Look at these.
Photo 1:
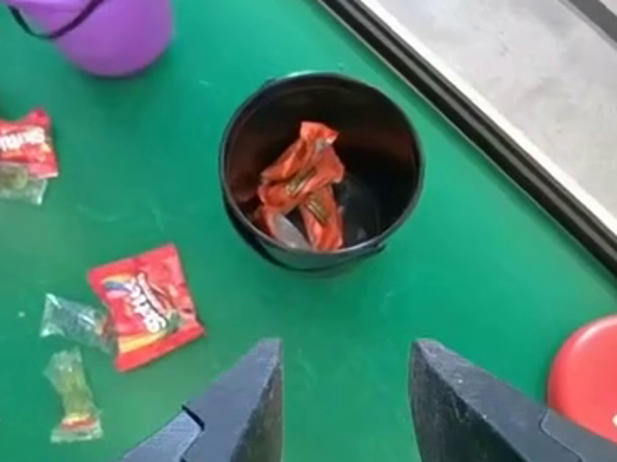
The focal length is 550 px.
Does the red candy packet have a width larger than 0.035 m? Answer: Yes.
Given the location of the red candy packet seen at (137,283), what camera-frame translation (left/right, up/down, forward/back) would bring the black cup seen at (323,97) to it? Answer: 0.159 m left / 0.146 m down / 0.044 m forward.
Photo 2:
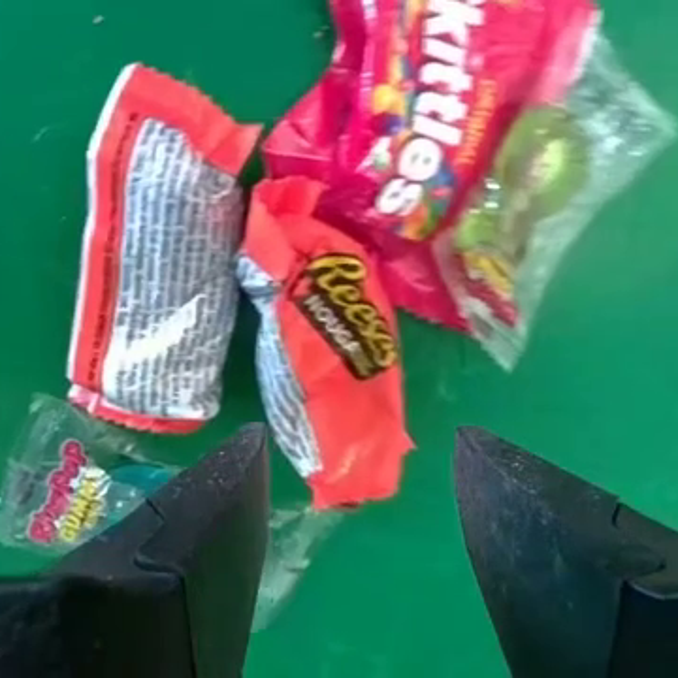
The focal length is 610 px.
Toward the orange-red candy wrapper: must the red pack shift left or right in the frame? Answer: Left.
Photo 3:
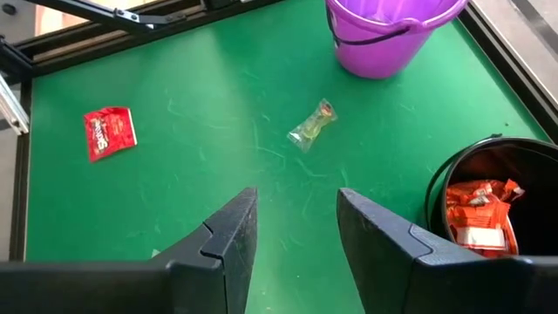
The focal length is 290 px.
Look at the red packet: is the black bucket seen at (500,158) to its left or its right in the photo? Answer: Right.
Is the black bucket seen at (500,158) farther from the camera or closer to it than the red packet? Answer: Closer.
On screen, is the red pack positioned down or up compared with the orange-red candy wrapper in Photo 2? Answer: Up.
